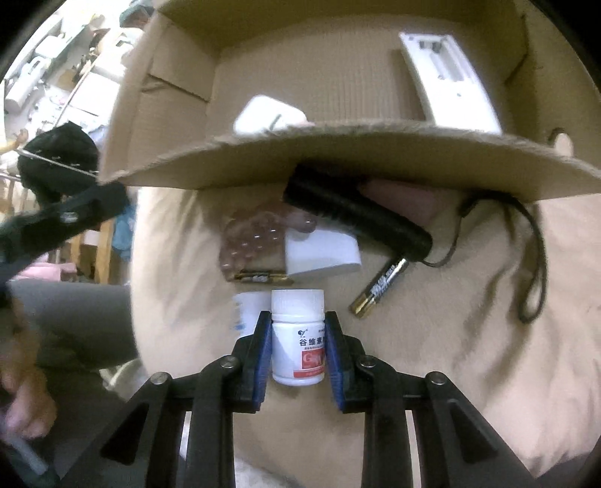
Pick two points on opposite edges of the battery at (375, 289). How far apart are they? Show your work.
Real size ≈ 4.4 cm
Edges: (354, 315), (403, 258)
Apparent size = √((403 − 354)² + (315 − 258)²) = 75 px
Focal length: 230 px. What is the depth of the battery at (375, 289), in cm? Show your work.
Depth = focal length × real size / apparent size = 230 × 4.4 / 75 = 13.5 cm
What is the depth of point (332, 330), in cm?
9.9
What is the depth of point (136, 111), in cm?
11.6
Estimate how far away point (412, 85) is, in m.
0.12
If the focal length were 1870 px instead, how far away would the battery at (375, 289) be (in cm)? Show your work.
Depth = focal length × real size / apparent size = 1870 × 4.4 / 75 = 109.7 cm
